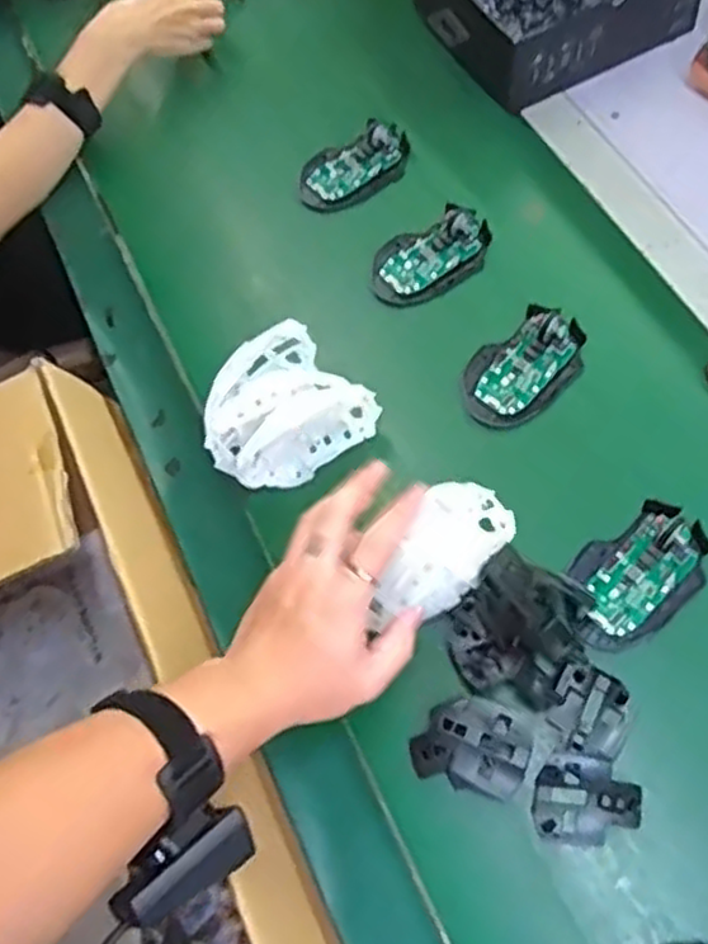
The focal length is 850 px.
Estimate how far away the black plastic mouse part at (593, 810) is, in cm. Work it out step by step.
Endpoints: (530, 805), (642, 805)
Physical size ≈ 7.1 cm
Apparent size = 642 − 530 = 112 px
Depth = focal length × physical size / apparent size = 850 × 7.1 / 112 = 53.9 cm
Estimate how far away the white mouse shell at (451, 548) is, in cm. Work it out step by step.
Endpoints: (462, 482), (380, 633)
Physical size ≈ 11.7 cm
Apparent size = √((462 − 380)² + (633 − 482)²) = 172 px
Depth = focal length × physical size / apparent size = 850 × 11.7 / 172 = 57.8 cm
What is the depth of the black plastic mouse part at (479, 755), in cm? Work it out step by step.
Endpoints: (413, 736), (529, 769)
Physical size ≈ 7.7 cm
Apparent size = √((529 − 413)² + (769 − 736)²) = 121 px
Depth = focal length × physical size / apparent size = 850 × 7.7 / 121 = 54.1 cm
